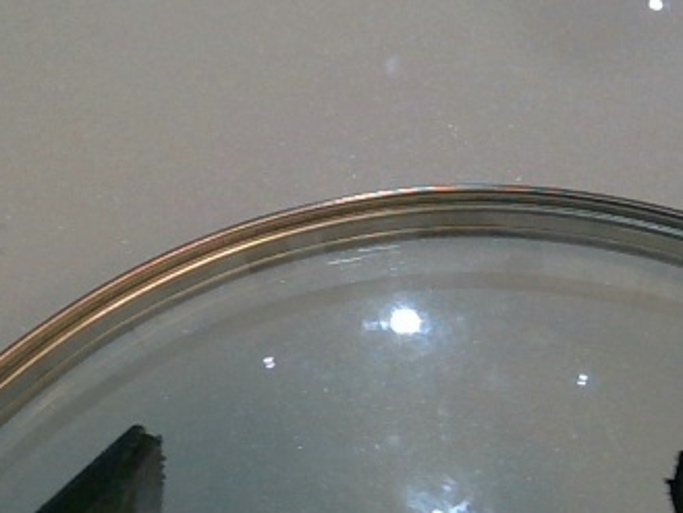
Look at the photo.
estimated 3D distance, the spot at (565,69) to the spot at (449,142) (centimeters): 4.2
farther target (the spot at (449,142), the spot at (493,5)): spot at (493,5)
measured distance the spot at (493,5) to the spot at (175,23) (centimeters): 9.1
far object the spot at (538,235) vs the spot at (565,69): spot at (565,69)
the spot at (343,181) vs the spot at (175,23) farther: spot at (175,23)
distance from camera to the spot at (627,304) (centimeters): 16.3
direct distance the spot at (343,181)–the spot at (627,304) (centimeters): 7.1
